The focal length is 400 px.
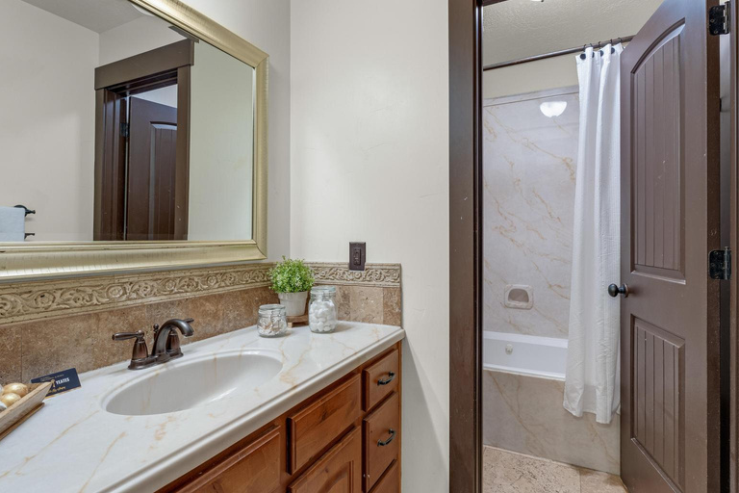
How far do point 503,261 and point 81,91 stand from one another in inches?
101

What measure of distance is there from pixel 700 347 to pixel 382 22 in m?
1.63

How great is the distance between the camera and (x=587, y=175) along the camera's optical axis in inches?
89.3

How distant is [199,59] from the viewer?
137 centimetres

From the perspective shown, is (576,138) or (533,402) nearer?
(533,402)

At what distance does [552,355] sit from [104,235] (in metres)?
2.62

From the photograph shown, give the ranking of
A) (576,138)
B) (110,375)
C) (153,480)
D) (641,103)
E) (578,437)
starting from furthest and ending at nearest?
(576,138), (578,437), (641,103), (110,375), (153,480)

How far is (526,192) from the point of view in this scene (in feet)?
9.18

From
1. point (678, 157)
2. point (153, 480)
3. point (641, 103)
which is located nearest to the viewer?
point (153, 480)

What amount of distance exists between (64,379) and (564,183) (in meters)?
2.78

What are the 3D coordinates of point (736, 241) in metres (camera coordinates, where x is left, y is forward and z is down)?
(-1.07, 1.18, -0.02)

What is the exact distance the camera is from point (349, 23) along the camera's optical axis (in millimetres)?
1681

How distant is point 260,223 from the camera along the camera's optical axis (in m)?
1.62

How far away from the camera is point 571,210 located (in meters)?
2.66

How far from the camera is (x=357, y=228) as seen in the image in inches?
65.2

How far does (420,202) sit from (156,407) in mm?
1086

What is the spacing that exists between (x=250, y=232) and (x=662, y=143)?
1640mm

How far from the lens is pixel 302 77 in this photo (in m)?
1.79

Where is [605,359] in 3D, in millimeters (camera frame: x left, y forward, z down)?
(-1193, 2042, 571)

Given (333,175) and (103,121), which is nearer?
(103,121)

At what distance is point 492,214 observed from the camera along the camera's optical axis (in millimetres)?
2903

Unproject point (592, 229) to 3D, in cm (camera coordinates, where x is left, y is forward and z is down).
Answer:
(-122, 222, -9)

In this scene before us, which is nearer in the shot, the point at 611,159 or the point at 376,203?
the point at 376,203
